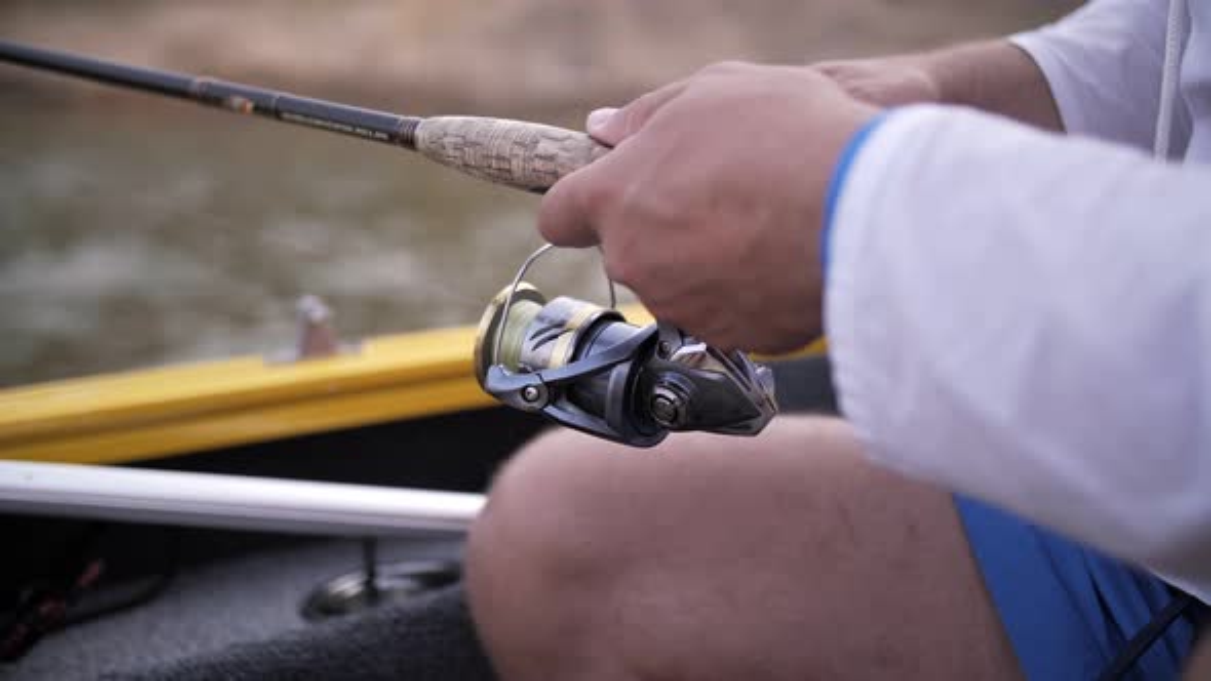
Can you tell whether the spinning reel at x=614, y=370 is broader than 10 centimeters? no
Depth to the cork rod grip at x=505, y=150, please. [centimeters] The camera is 61.2 centimeters from the cork rod grip at x=505, y=150.
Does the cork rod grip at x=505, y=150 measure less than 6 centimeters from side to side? yes
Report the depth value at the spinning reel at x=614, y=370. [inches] Roughly 21.8 inches.
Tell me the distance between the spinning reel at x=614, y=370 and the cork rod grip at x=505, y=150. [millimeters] Looks like 114 millimeters.
